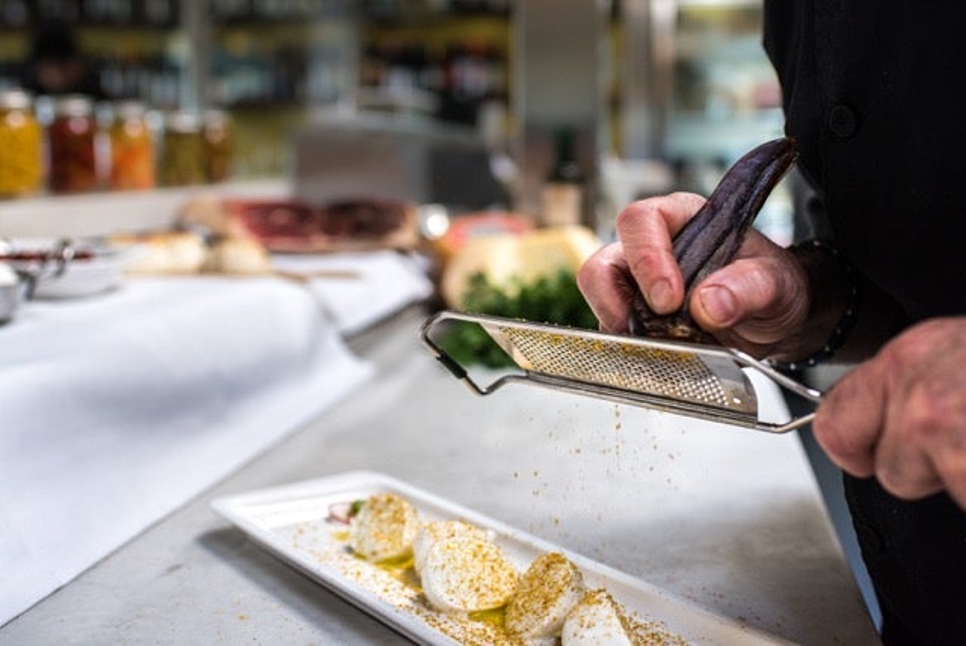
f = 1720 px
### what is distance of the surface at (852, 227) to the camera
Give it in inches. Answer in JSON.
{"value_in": 33.0}

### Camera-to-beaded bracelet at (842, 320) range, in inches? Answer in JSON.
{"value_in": 35.4}

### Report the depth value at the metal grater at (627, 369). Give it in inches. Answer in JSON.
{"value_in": 30.5}

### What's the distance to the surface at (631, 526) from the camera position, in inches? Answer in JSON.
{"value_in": 38.0}

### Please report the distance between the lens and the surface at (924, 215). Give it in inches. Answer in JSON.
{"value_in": 31.3}

